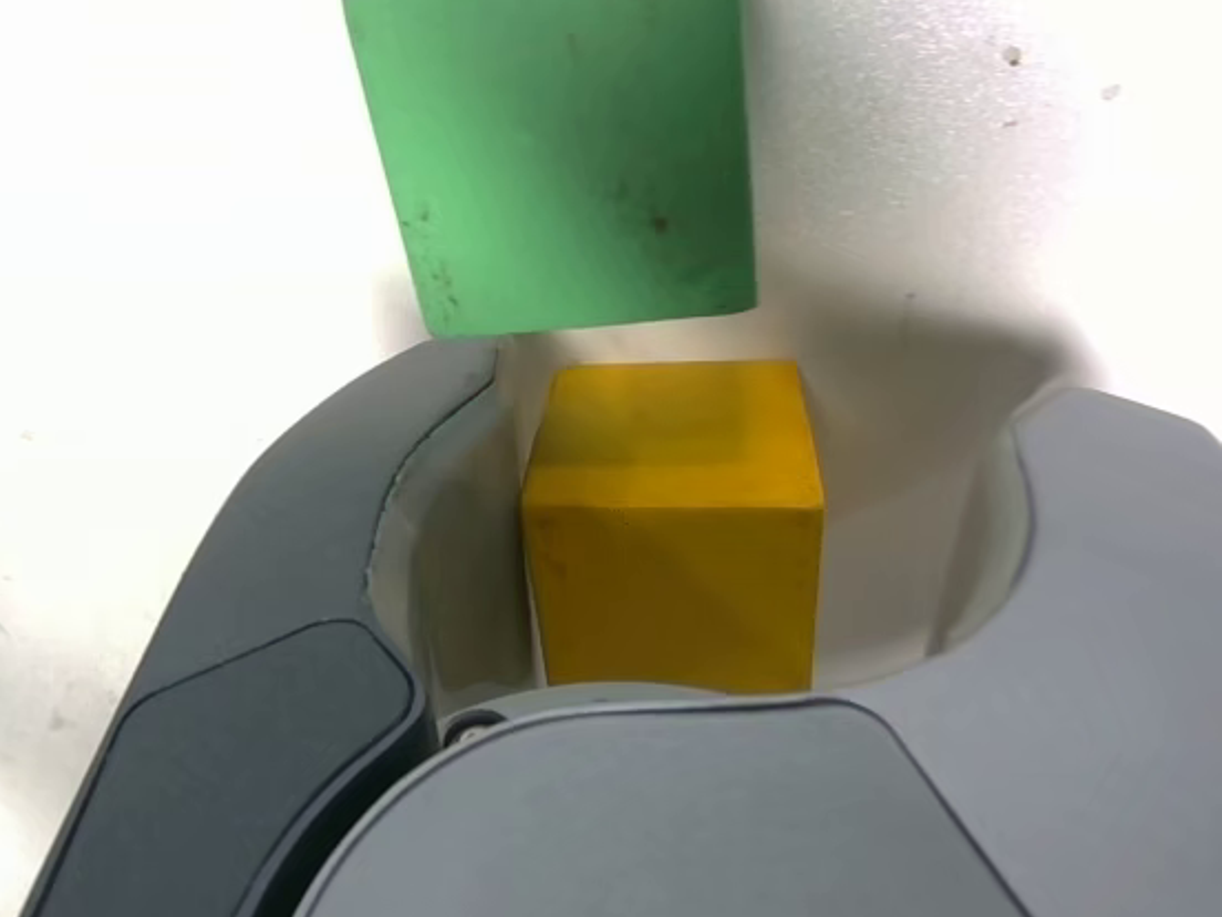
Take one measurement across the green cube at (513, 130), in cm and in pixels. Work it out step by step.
Actual size ≈ 3.8 cm
Opposite edges: (379, 143), (743, 108)
Size in pixels = √((743 - 379)² + (143 - 108)²) = 366 px
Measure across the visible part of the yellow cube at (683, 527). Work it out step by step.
Actual size ≈ 3.9 cm
Opposite edges: (523, 527), (822, 527)
Size in pixels = 822 - 523 = 299 px
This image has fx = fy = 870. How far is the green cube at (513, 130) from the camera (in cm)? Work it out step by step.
Distance = focal length × actual size / size in pixels = 870 × 3.8 / 366 = 9.0 cm
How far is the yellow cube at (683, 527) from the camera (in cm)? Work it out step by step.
Distance = focal length × actual size / size in pixels = 870 × 3.9 / 299 = 11.3 cm
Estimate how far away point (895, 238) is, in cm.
12.9
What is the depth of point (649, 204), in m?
0.093
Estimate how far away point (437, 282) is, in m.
0.102
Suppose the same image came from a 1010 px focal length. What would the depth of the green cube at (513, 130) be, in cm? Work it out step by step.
Distance = focal length × actual size / size in pixels = 1010 × 3.8 / 366 = 10.5 cm
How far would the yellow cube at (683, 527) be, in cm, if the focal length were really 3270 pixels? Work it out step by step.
Distance = focal length × actual size / size in pixels = 3270 × 3.9 / 299 = 42.7 cm
